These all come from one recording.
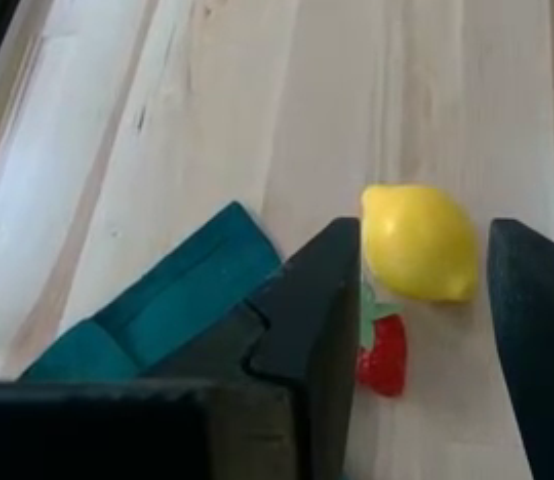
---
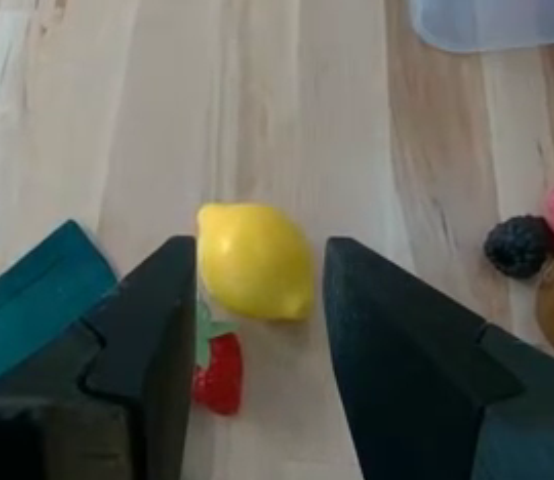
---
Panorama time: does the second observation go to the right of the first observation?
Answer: yes
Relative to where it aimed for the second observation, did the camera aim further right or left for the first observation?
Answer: left
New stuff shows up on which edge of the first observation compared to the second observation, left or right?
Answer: left
